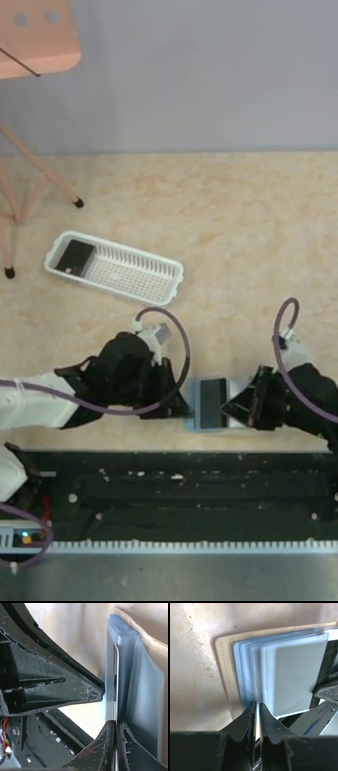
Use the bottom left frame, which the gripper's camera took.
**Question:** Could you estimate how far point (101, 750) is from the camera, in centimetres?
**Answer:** 9 centimetres

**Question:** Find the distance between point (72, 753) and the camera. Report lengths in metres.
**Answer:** 0.28 metres

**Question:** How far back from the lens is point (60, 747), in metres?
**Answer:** 0.30 metres

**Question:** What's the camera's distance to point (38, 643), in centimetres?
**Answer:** 20 centimetres

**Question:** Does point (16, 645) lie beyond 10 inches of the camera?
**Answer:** No

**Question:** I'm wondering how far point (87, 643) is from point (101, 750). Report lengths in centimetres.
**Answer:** 16 centimetres

